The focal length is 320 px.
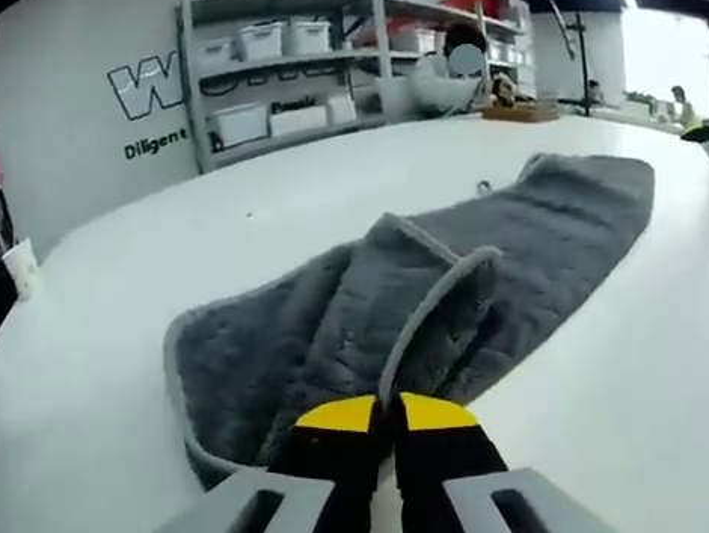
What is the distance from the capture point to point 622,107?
2.067 meters

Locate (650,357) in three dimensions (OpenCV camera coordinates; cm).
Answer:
(16.3, 5.4, 11.5)

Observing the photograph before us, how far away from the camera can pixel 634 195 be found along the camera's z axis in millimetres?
272

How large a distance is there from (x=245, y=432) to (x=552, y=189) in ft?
1.245

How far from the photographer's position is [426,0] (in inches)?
89.54

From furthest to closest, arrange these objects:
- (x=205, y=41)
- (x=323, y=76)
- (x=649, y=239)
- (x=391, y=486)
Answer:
(x=323, y=76)
(x=205, y=41)
(x=649, y=239)
(x=391, y=486)

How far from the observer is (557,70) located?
3784 mm

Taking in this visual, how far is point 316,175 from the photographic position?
0.559 metres

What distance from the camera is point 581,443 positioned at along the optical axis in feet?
0.313

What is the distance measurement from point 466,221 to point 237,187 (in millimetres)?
475

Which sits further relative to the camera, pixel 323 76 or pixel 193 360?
pixel 323 76

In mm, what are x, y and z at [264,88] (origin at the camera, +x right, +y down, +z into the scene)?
(-803, -1505, 2369)

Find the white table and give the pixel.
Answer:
[649,405]

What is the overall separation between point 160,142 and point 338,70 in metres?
1.766

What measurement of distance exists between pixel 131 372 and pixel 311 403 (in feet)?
0.466

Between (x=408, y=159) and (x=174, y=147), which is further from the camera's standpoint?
(x=174, y=147)

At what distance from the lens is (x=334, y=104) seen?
2417 millimetres

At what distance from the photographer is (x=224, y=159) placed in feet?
6.614
